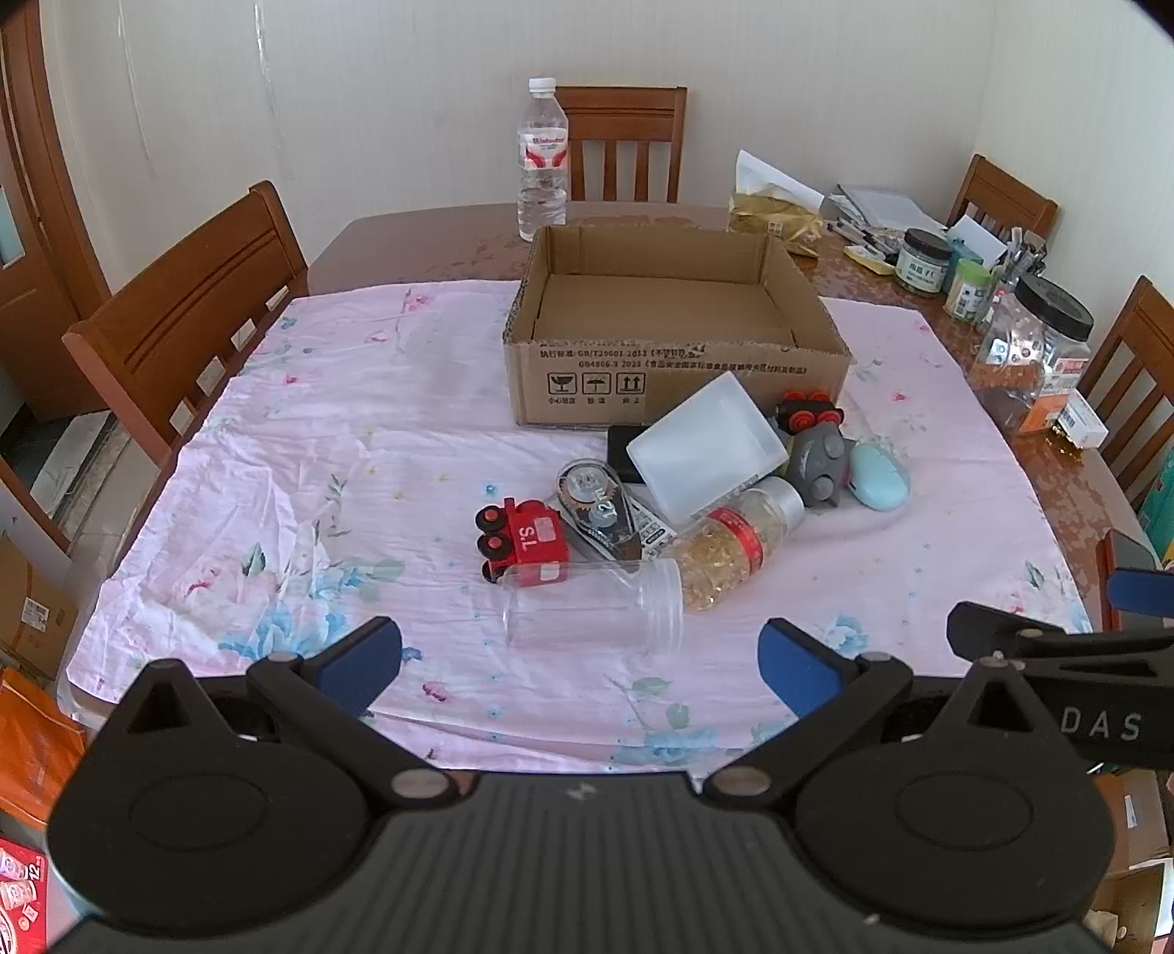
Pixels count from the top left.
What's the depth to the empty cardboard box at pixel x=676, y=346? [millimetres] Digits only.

357

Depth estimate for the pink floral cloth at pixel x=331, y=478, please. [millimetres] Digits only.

377

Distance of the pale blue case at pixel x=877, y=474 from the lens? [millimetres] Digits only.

354

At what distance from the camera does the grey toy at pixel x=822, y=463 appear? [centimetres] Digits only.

33.6

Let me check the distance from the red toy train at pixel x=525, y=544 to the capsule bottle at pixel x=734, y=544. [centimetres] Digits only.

11.8

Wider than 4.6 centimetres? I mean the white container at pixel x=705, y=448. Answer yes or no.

yes

